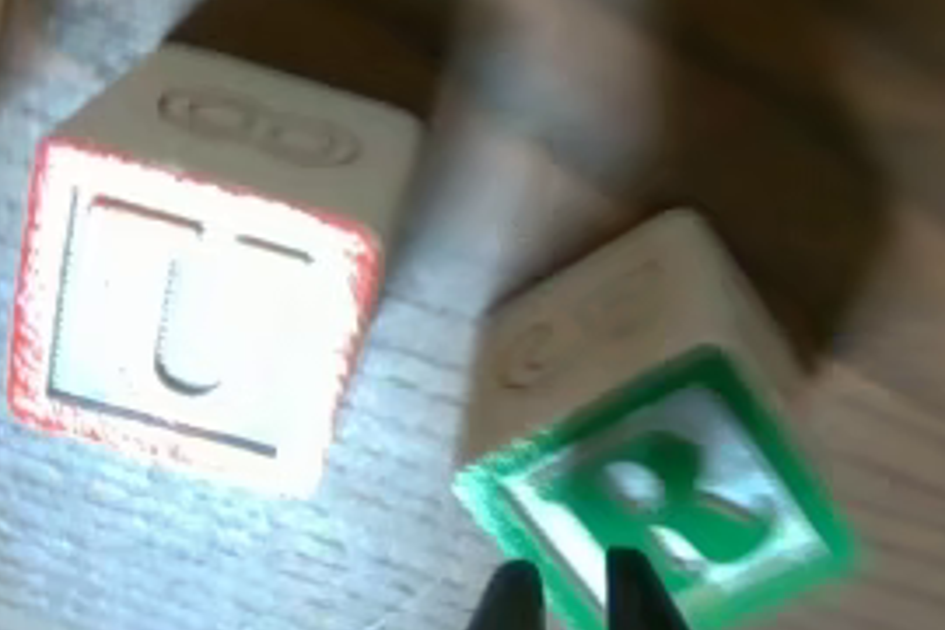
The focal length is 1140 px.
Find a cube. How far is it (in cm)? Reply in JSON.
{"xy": [635, 456], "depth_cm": 10.8}
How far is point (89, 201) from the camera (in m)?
0.10
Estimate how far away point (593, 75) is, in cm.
12.1
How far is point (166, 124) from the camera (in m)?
0.10
